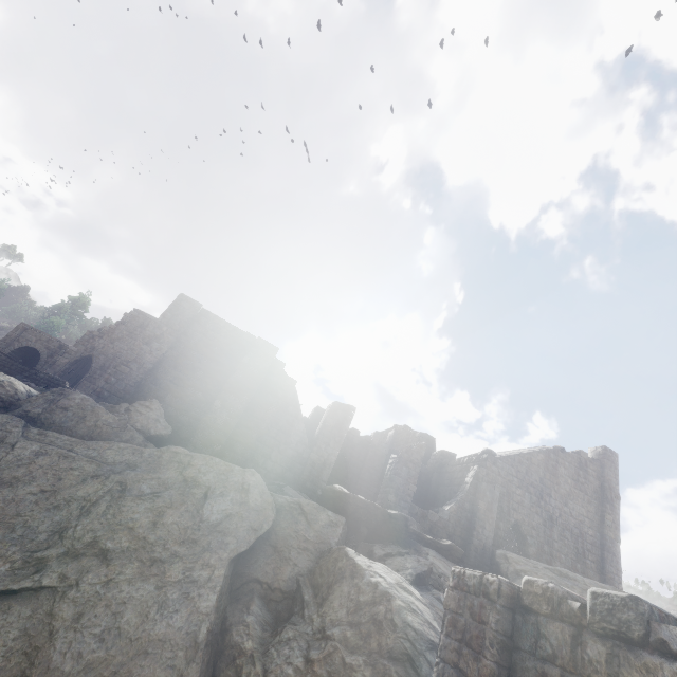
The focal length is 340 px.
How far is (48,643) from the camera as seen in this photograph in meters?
7.20

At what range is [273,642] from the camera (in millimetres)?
8125

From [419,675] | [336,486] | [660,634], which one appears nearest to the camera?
[660,634]

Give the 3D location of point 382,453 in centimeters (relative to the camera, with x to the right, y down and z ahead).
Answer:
(306, 800, 2359)

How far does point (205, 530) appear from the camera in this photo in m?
9.87

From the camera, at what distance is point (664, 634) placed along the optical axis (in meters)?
3.40

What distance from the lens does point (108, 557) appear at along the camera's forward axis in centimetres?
869

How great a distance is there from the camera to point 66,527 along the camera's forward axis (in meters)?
8.95

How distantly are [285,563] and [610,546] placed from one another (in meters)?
22.5

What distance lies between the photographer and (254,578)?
9.80m

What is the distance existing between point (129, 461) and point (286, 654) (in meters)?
7.30

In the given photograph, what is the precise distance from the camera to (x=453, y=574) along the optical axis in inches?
242

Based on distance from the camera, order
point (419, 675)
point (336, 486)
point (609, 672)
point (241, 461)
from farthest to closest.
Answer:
point (241, 461) > point (336, 486) > point (419, 675) > point (609, 672)

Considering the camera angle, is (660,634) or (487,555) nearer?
(660,634)

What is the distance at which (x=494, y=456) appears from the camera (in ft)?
69.4

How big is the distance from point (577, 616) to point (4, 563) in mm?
11724

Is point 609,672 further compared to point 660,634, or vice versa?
point 609,672

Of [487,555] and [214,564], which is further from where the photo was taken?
[487,555]

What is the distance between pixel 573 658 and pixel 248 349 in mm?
16184

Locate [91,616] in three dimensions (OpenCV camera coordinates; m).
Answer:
(-5.61, 6.31, 7.69)

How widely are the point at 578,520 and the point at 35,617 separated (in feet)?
87.1

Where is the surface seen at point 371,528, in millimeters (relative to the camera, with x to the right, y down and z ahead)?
(1374, 7831, 13961)

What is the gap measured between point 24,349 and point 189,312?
78.1 ft
